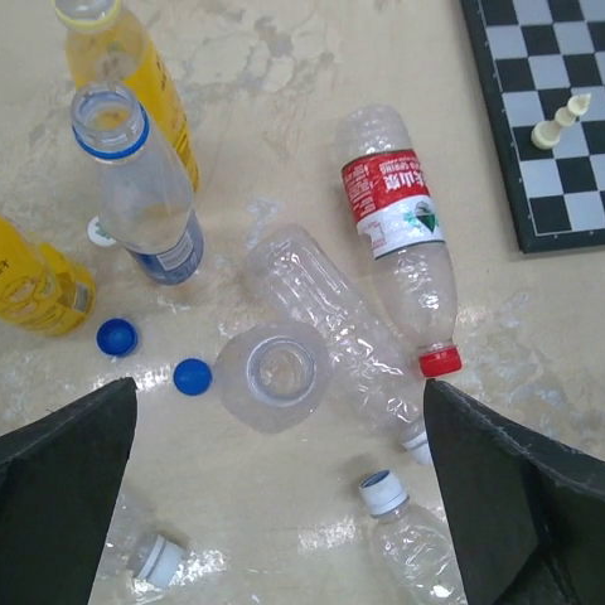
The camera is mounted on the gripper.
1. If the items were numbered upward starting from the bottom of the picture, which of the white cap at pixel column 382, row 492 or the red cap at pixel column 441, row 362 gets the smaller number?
The white cap.
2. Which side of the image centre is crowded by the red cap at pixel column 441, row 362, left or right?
Right.
